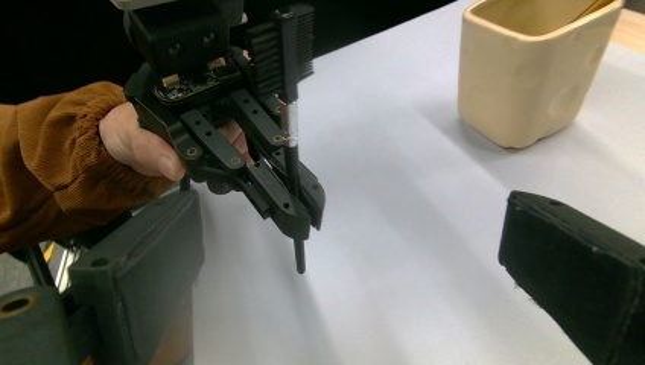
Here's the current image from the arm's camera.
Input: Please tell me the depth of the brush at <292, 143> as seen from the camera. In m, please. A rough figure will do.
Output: It's 0.14 m away.
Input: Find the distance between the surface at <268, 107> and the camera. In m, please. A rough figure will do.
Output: Roughly 0.19 m.
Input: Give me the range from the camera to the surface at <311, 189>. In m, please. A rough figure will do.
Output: Estimated at 0.16 m.
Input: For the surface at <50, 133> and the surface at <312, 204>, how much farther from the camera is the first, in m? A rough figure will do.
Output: Around 0.09 m, I think.
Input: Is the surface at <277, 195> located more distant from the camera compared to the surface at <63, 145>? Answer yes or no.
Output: No
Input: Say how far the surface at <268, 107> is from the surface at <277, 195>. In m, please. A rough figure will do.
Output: It comes to 0.06 m.
